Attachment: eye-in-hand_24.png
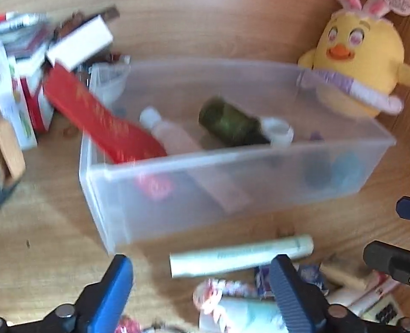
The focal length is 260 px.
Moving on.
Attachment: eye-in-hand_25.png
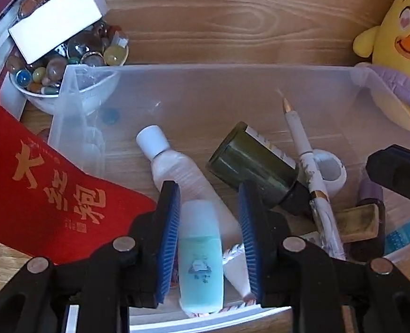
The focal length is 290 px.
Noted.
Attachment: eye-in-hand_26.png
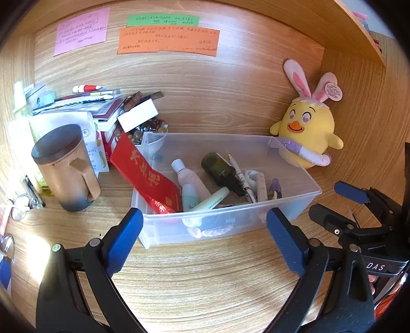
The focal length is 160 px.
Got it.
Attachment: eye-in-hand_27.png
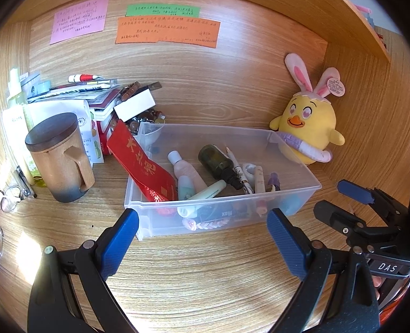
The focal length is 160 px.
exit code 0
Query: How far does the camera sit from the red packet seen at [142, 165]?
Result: 177 millimeters.
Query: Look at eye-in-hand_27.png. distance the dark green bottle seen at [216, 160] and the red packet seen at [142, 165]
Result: 118 millimeters.
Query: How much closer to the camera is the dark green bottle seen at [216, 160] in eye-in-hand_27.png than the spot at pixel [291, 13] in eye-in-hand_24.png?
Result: 98 millimeters.
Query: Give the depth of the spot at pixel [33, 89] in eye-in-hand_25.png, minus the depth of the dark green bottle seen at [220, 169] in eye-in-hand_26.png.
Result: -55 millimeters.
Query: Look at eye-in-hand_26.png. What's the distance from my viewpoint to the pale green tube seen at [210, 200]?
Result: 209 millimeters.
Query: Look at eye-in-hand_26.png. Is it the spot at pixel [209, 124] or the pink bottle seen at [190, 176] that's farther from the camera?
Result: The spot at pixel [209, 124].
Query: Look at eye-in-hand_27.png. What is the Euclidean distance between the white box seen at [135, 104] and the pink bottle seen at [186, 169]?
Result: 146 millimeters.
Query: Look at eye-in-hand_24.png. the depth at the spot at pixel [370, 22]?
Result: 274 millimeters.
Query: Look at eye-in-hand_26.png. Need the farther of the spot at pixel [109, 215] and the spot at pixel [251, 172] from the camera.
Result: The spot at pixel [251, 172].
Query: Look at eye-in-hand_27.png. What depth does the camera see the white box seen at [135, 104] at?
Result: 254 millimeters.
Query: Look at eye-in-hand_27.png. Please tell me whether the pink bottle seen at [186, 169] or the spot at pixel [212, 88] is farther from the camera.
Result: The spot at pixel [212, 88].
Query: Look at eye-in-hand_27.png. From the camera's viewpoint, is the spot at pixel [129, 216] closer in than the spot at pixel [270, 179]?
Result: Yes.
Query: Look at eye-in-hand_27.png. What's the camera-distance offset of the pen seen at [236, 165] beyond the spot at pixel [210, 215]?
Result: 104 millimeters.
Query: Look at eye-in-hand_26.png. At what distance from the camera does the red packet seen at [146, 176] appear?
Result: 173 millimeters.
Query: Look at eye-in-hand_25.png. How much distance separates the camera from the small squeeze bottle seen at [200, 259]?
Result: 154 millimeters.
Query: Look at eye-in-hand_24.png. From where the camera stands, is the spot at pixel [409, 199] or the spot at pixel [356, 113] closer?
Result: The spot at pixel [409, 199].
